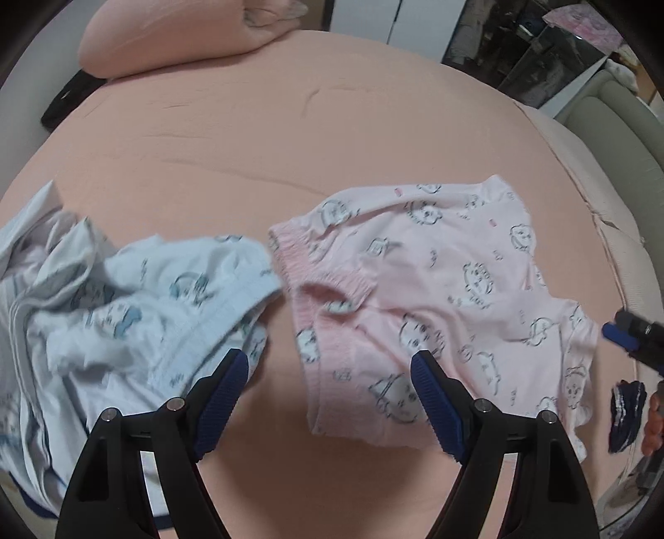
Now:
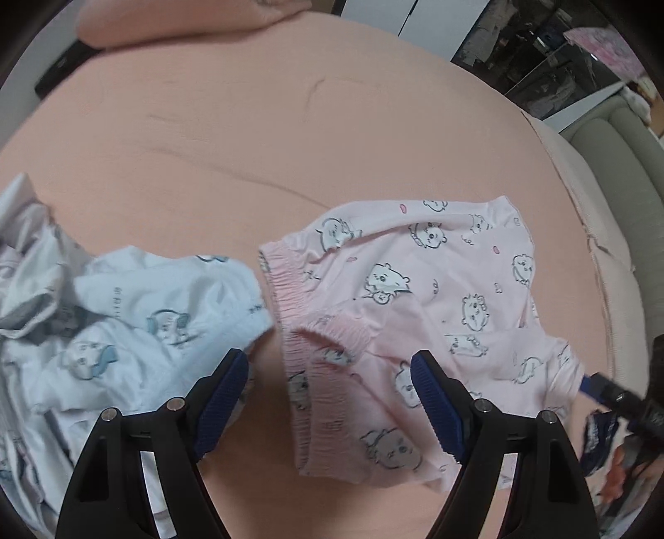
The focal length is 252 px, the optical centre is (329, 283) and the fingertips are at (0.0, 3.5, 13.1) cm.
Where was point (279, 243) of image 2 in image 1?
[286, 223]
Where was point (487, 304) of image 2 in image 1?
[489, 271]
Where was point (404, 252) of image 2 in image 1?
[401, 228]
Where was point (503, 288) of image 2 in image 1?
[503, 255]
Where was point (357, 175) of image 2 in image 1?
[354, 168]
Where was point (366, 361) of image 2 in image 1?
[371, 317]
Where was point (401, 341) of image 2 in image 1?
[403, 299]
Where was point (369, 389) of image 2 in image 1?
[374, 339]
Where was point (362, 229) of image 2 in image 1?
[359, 208]
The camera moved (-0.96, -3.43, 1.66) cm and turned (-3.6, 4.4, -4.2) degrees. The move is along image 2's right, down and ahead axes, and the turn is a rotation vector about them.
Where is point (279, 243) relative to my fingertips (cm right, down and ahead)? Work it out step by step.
Match in image 1: (286, 223)
Lens distortion: small
Corrected for the turn = (286, 223) rotated by (3.6, -4.4, 4.2) degrees = (270, 201)
Shift in y = 201 - 243 = -42 px
Pixels from centre = 201 - 283 = -82 px
Depth = (focal length · move down - pixels from centre · move ahead) / shift = (252 · (-3.43) - (-82) · 1.66) / (-42) = (-864.36 - (-136.12)) / (-42) = -728.24 / (-42) = 17.3 cm
Right of the camera = (x - centre x) · depth / focal length = (279 - 329) · 17.3 / 252 = -3.4 cm
Down from the camera = (y - centre y) · depth / focal length = (243 - 283) · 17.3 / 252 = -2.7 cm
Offset = (right, down, depth) - fingertips = (-3.4, -2.7, 17.3) - (0.0, 3.5, 13.1) = (-3.4, -6.2, 4.2) cm
Between the fingers? no
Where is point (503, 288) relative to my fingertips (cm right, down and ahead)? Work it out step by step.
Match in image 1: (503, 255)
Lens distortion: too large to triangulate
Estimated depth ≈ 21.7 cm
Right of the camera ≈ 18.1 cm
Down from the camera ≈ 0.6 cm
Offset = (right, down, depth) - fingertips = (18.1, 0.6, 21.7) - (0.0, 3.5, 13.1) = (18.1, -2.9, 8.6) cm
Between the fingers? no
